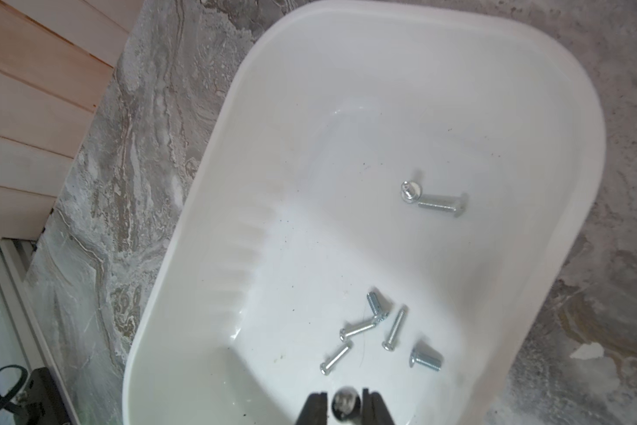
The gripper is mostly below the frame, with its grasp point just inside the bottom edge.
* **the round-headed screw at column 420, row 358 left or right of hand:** right
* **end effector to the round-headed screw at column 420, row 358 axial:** 54 millimetres
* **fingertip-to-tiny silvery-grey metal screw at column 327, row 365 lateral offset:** 13 millimetres to the left
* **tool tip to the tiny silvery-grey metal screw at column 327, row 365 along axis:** 67 millimetres
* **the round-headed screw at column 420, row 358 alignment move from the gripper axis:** 39 millimetres to the right and 37 millimetres down
